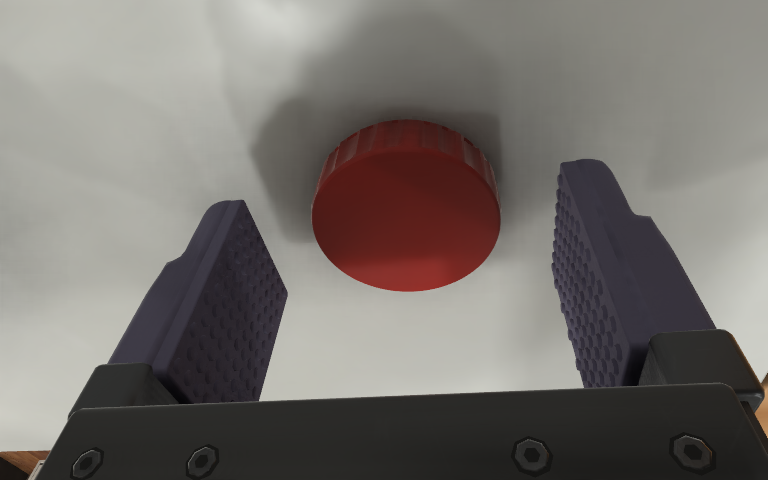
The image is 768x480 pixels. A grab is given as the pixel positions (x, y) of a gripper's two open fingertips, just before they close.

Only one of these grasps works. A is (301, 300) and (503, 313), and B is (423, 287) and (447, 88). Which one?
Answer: B

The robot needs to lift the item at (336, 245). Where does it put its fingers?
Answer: [[283, 198], [531, 208]]

